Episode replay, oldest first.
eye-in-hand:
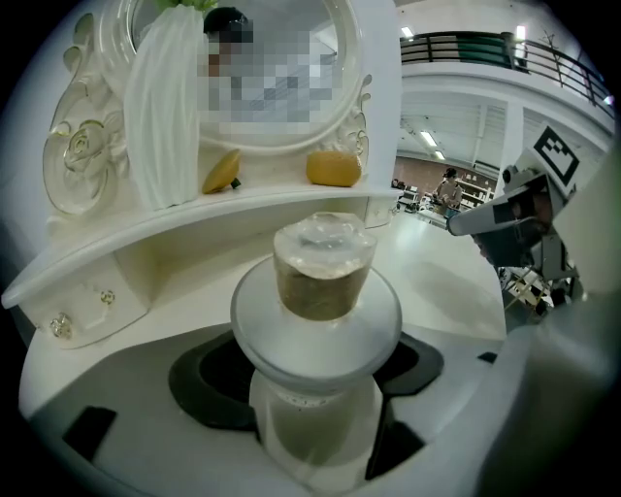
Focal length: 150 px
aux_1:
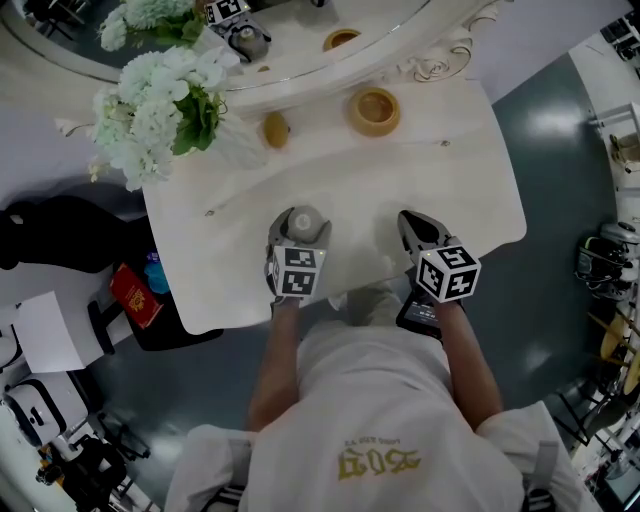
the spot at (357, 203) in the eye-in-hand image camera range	300 millimeters
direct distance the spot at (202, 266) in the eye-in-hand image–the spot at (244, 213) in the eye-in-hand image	102 millimeters
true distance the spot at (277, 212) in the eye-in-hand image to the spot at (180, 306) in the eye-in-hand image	204 millimeters
